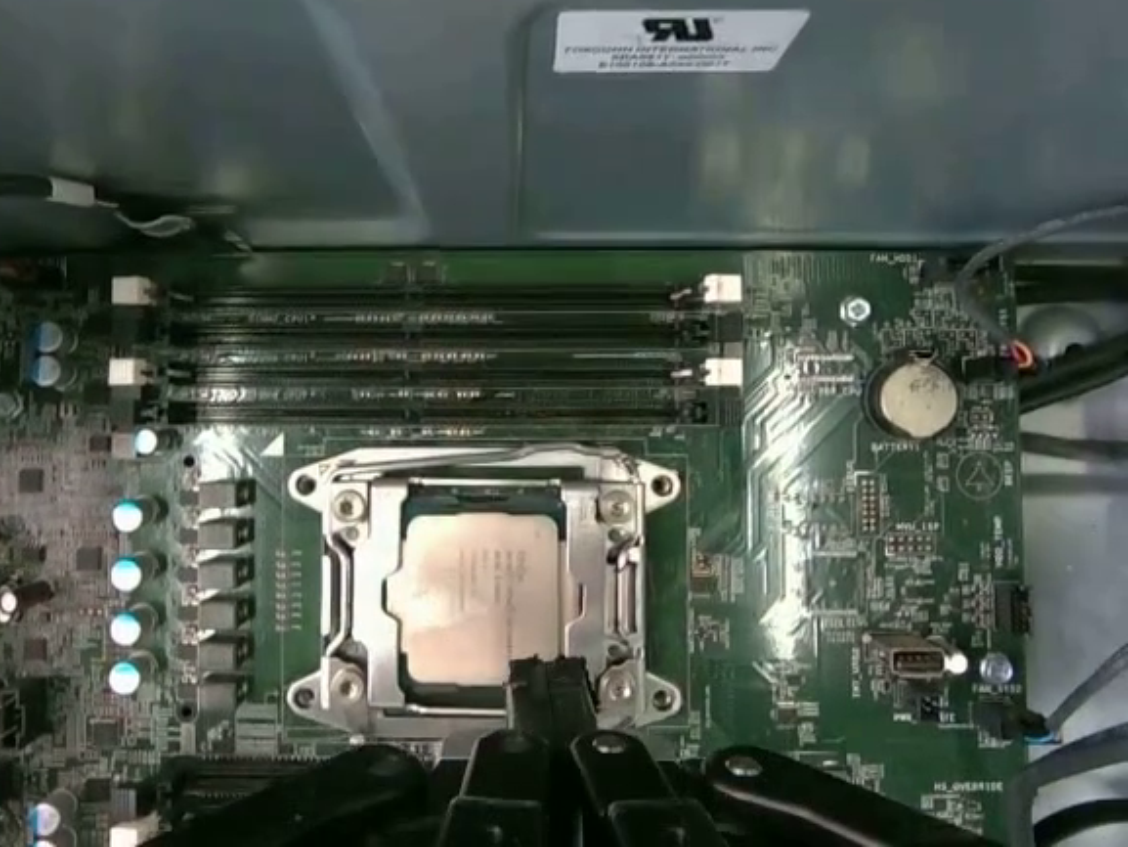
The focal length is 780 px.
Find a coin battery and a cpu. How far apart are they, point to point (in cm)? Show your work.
Coin battery: pixel (911, 400), depth ≈ 20.0 cm
Cpu: pixel (479, 589), depth ≈ 19.6 cm
Gap in the image plane ≈ 12.2 cm
Depth gap = 20.0 - 19.6 = 0.4 cm
Straight-line distance = √(gap in the image plane² + depth gap²) = √(12.2² + 0.4²) = 12.2 cm
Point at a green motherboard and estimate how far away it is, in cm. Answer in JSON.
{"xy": [816, 556], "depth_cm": 20.4}
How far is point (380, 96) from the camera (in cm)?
11.9
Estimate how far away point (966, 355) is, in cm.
20.6
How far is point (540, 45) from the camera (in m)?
0.10
